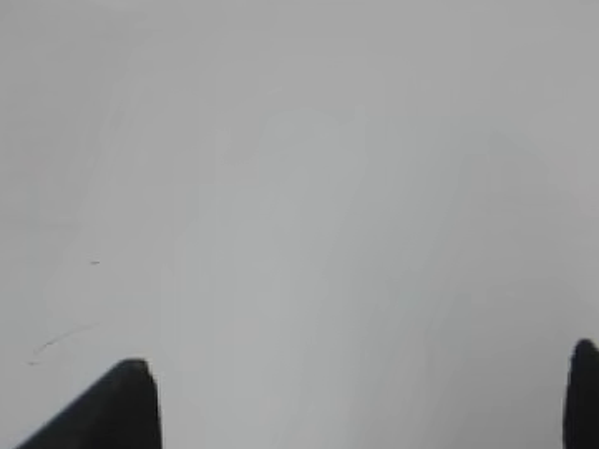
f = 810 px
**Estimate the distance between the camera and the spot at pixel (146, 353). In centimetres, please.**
38.0 cm

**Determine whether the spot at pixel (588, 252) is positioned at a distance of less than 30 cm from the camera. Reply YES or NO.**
NO

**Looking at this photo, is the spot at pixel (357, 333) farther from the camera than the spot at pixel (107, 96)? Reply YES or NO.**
NO

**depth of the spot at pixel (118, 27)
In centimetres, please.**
51.5 cm

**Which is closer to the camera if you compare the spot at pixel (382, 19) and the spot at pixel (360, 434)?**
The spot at pixel (360, 434)

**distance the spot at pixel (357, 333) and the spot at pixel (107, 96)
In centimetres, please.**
21.3 cm

